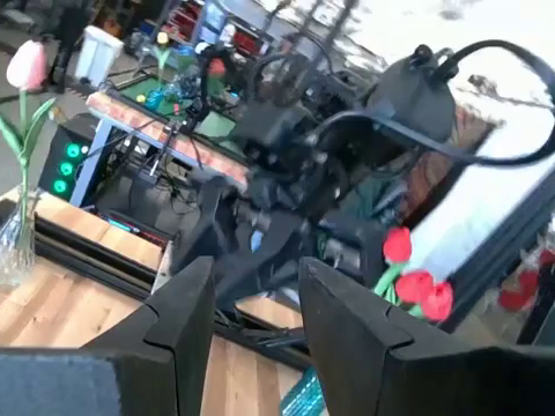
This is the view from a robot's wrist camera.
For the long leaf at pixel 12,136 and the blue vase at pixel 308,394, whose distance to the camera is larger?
blue vase
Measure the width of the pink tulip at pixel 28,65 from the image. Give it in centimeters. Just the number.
3.7
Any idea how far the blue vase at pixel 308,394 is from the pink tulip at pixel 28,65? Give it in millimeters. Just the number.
568
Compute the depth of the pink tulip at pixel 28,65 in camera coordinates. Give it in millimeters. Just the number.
393
